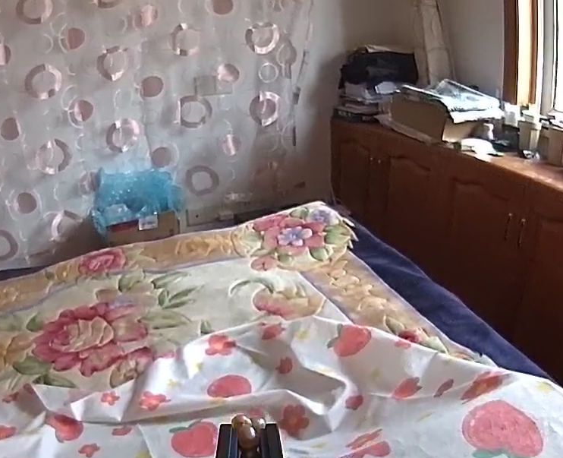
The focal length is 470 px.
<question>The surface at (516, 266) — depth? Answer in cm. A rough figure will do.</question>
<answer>Approximately 143 centimeters.</answer>
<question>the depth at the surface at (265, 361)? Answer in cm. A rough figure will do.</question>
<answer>Approximately 86 centimeters.</answer>
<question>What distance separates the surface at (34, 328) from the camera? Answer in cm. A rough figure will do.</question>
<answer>Approximately 100 centimeters.</answer>
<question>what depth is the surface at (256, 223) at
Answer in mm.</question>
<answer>Approximately 1454 millimeters.</answer>
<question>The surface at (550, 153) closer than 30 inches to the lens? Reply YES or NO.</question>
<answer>NO.</answer>
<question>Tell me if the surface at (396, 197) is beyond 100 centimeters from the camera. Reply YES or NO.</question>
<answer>YES.</answer>
